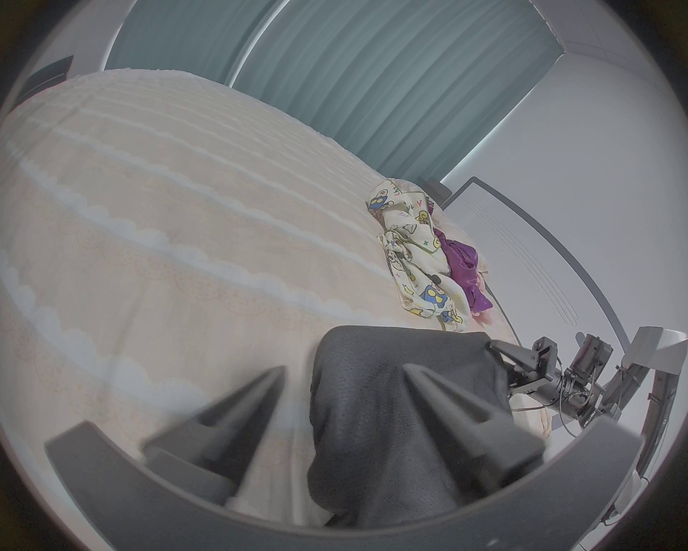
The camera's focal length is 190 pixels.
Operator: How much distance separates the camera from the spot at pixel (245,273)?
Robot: That's 4.6 in.
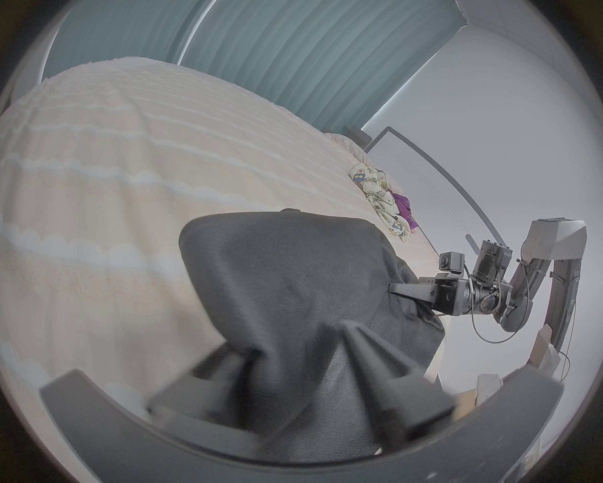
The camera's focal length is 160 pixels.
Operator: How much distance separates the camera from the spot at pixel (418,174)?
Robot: That's 41.6 in.
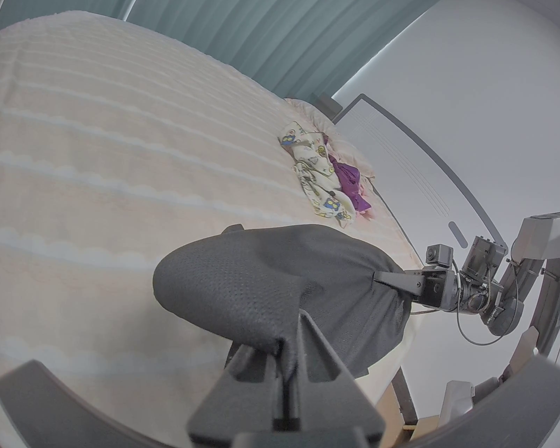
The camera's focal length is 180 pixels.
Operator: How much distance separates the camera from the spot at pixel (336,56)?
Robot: That's 45.4 in.
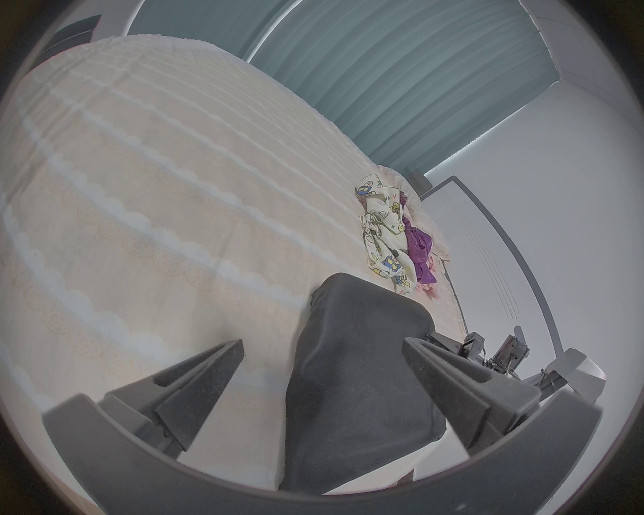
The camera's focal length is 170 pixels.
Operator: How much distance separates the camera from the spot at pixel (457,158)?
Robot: That's 46.5 in.
